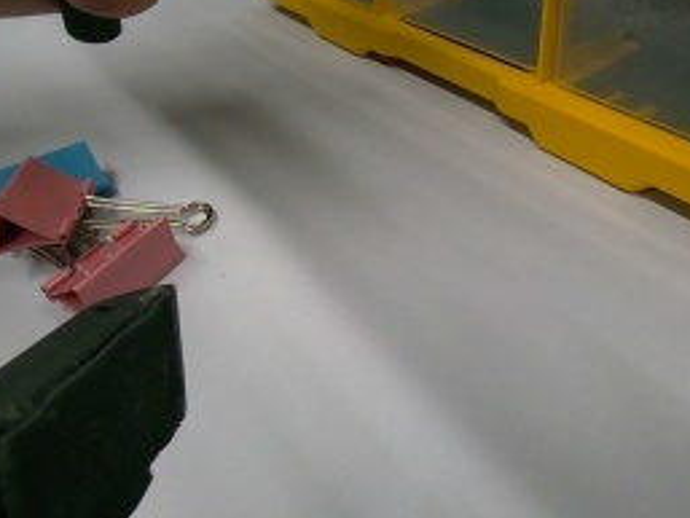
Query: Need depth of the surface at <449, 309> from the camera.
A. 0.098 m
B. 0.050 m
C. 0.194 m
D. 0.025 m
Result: C
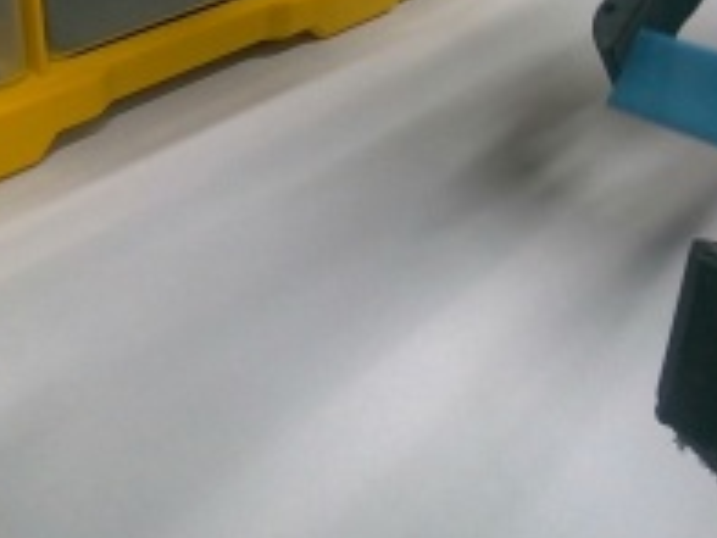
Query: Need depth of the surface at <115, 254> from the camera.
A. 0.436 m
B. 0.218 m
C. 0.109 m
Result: B
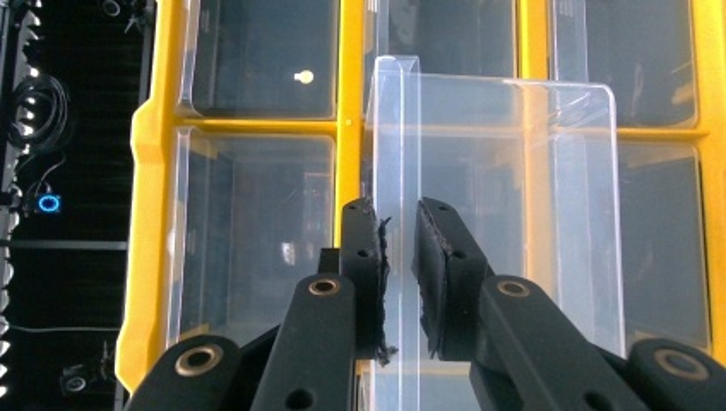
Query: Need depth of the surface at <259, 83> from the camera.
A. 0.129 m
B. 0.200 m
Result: B
